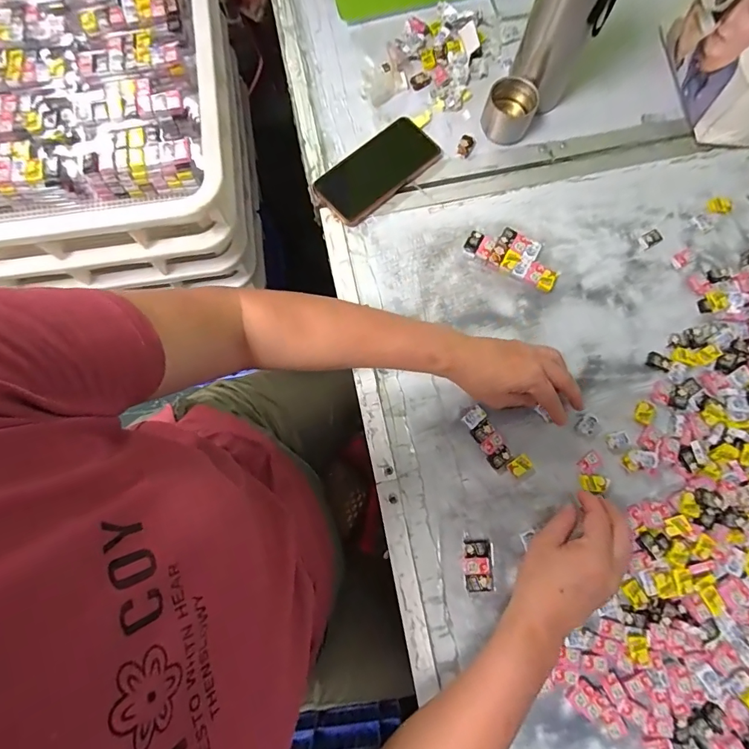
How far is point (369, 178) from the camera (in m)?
0.555
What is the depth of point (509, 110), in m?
0.533
